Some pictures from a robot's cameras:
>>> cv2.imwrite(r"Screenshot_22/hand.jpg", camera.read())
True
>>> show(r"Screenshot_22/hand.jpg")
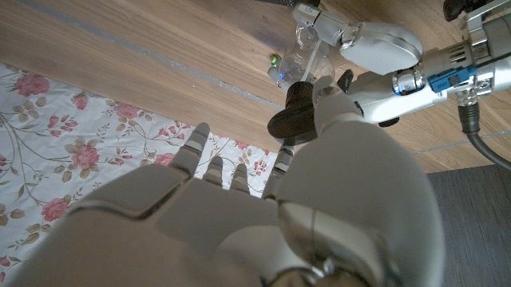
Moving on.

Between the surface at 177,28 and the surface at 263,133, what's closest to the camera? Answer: the surface at 177,28
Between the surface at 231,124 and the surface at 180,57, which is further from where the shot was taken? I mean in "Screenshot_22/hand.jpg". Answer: the surface at 231,124
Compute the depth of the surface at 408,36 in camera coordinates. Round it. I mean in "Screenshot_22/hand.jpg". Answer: roughly 16 centimeters
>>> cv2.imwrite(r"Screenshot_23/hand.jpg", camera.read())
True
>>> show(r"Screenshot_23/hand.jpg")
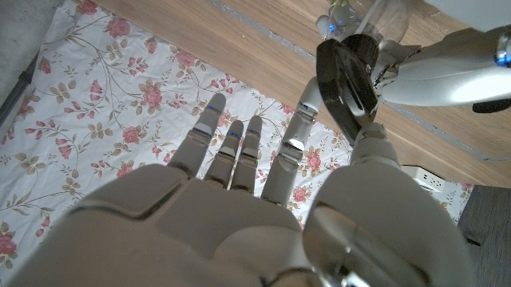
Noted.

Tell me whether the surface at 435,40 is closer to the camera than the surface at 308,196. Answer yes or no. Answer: yes
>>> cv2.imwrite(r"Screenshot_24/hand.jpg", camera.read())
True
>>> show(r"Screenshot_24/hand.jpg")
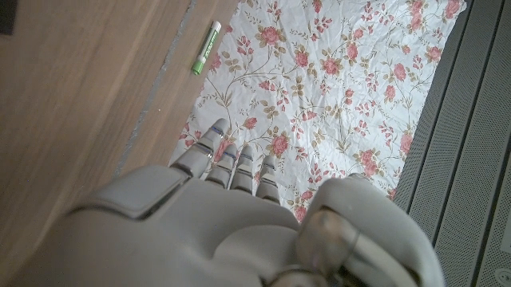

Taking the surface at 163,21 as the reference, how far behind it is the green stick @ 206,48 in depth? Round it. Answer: roughly 18 centimeters
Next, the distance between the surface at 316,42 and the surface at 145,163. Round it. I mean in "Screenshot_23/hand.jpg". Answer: roughly 55 centimeters
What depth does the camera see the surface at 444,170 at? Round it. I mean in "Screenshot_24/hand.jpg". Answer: roughly 133 centimeters
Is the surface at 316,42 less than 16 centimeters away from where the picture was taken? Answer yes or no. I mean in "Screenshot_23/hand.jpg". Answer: no
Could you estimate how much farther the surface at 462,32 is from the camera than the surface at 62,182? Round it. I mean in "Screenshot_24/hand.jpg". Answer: roughly 131 centimeters
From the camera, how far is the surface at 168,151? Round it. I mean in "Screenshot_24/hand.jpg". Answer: roughly 47 centimeters
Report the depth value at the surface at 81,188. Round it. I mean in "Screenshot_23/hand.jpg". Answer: roughly 52 centimeters
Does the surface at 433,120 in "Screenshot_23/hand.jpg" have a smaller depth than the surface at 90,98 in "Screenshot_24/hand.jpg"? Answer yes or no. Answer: no
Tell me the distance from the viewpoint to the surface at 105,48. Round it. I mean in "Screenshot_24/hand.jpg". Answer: roughly 15 centimeters
